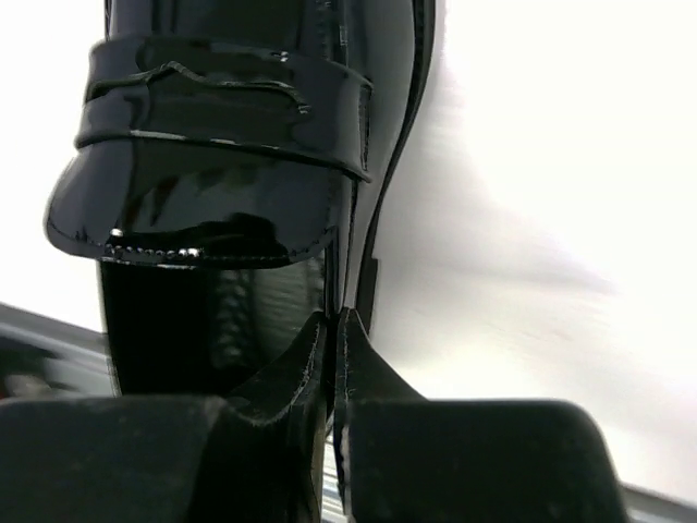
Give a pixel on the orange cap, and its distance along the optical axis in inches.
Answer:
No orange cap in view.
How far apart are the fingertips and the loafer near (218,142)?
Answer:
3.0 inches.
